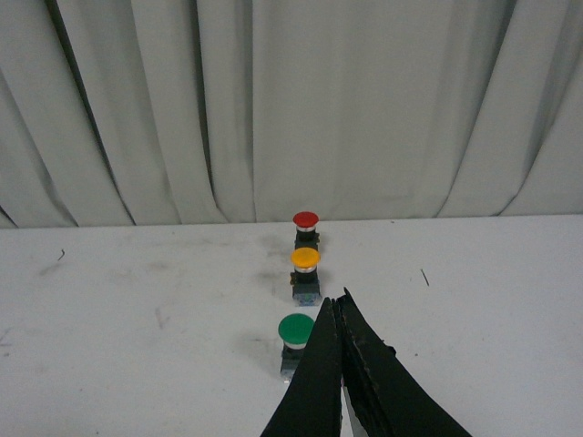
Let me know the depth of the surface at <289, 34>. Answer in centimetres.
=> 47
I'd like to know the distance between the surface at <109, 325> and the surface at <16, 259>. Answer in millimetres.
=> 267
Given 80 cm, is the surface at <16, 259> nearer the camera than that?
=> yes
